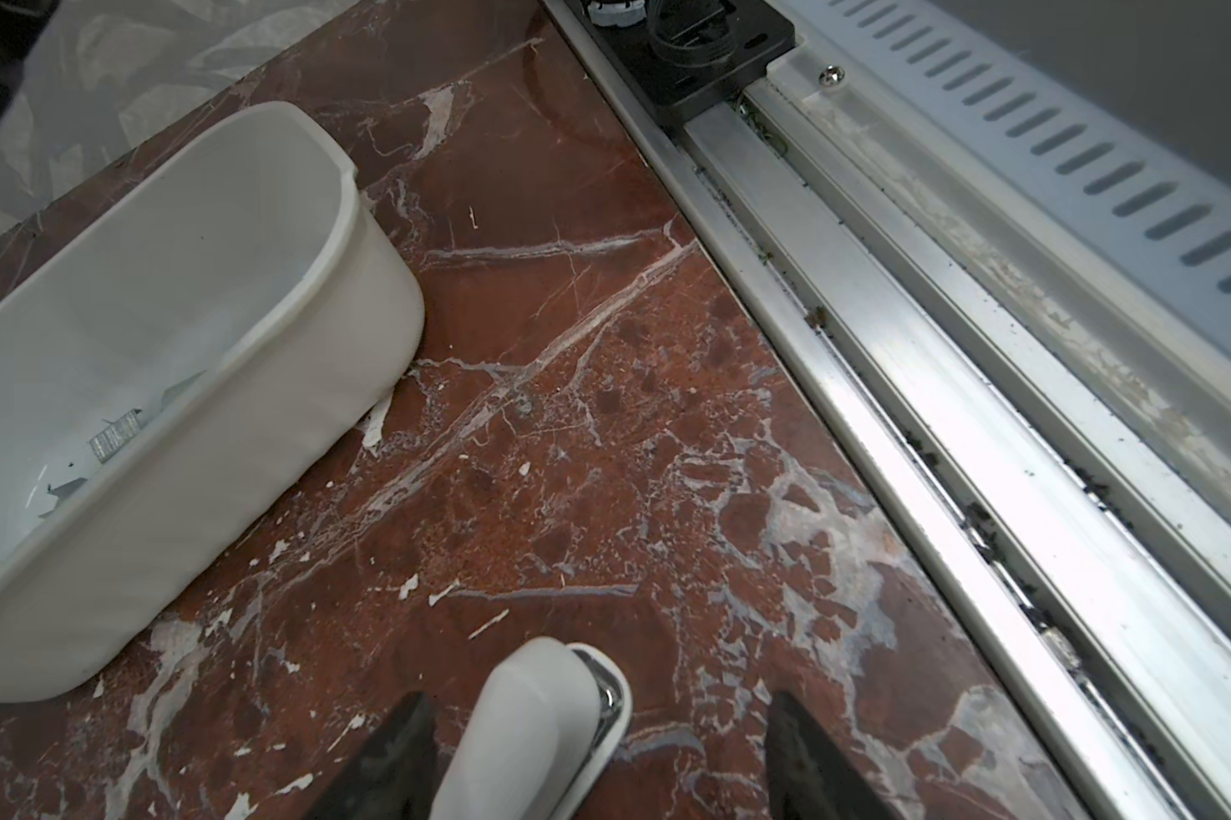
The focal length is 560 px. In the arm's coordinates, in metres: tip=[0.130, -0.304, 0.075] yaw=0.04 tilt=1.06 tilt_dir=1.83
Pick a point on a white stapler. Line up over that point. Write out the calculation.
White stapler: pixel (529, 761)
Where the gripper would land: (689, 742)
Offset right in the image ≈ -0.026 m
Offset up in the image ≈ -0.004 m
Image right, in the arm's axes = (cos(yaw), sin(yaw)) = (cos(0.04), sin(0.04)) = (0.999, 0.040)
Image up, in the arm's axes = (-sin(yaw), cos(yaw)) = (-0.040, 0.999)
Move = offset right × image right + offset up × image up = -0.026 × (0.999, 0.040) + (-0.004) × (-0.040, 0.999) = (-0.026, -0.005) m
New position = tip + move = (0.130, -0.304) + (-0.026, -0.005) = (0.104, -0.309) m
Length of the move = √((-0.026)² + (-0.005)²) = 0.026 m
Already lined up (within 0.02 m)? 0.026 ≥ 0.02, so no
